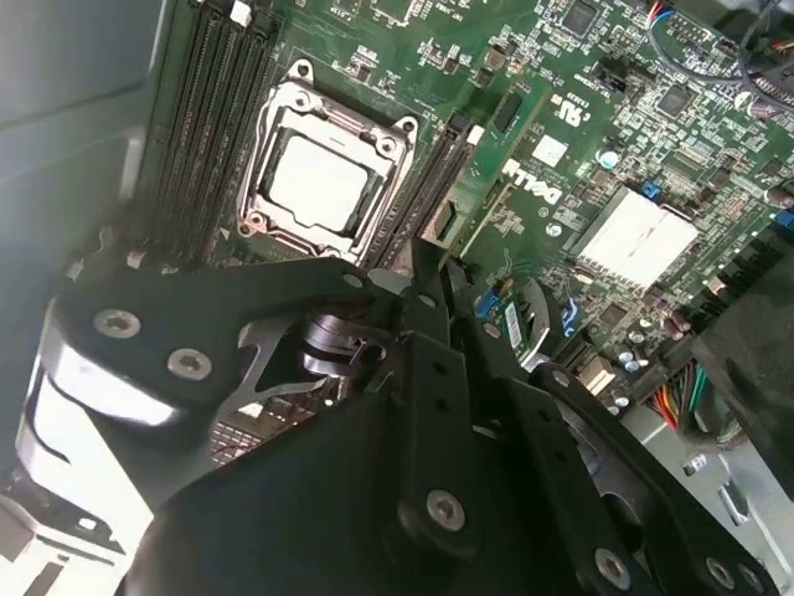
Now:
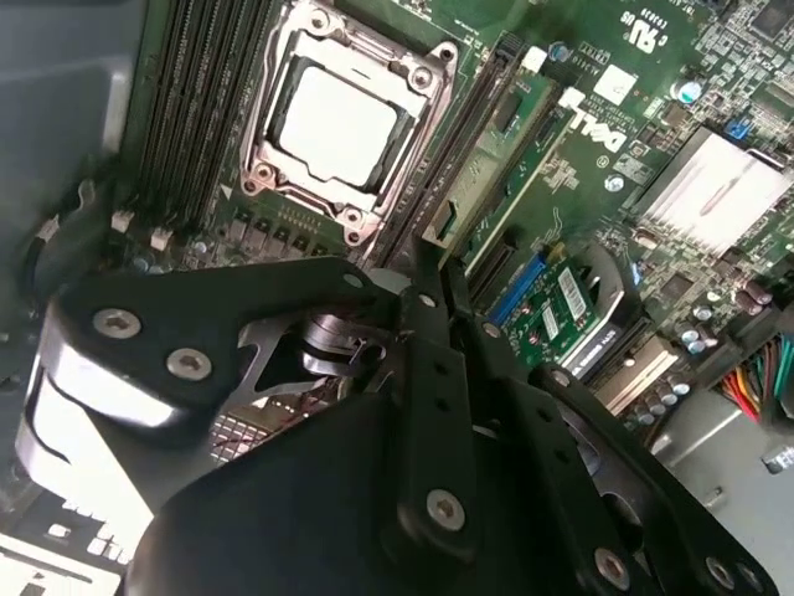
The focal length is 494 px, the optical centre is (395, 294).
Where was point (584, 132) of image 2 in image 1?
[527, 188]
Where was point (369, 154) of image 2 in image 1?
[344, 206]
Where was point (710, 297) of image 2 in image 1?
[642, 323]
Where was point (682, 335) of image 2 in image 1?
[619, 356]
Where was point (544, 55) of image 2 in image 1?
[486, 128]
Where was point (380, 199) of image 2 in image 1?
[356, 241]
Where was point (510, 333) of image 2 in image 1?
hidden
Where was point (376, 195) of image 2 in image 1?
[352, 238]
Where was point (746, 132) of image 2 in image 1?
[659, 190]
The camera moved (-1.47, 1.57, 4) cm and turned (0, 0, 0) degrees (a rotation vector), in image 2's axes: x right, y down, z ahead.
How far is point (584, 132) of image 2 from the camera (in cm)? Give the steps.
Same point in image 1: (527, 188)
Lens distortion: small
Corrected for the turn = (527, 188) rotated by (0, 0, 0) degrees = (527, 188)
Parallax in x = 527 − 584 = -57 px
Pixels from centre = 527 − 395 = 132 px
Depth = (focal length × move right − pixels from centre × move ahead) ÷ parallax = (494 × (-1.47) − 132 × 4) ÷ (-57) = (-726.18 − 528) ÷ (-57) = -1254.18 ÷ (-57) = 22.0 cm
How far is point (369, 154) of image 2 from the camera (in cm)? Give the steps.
Same point in image 1: (344, 206)
Lens distortion: small
Corrected for the turn = (344, 206) rotated by (0, 0, 0) degrees = (344, 206)
Parallax in y = 206 − 154 = 52 px
Pixels from centre = 206 − 294 = -88 px
Depth = (focal length × move down − pixels from centre × move ahead) ÷ parallax = (494 × 1.57 − (-88) × 4) ÷ 52 = (775.58 − (-352)) ÷ 52 = 1127.58 ÷ 52 = 21.7 cm
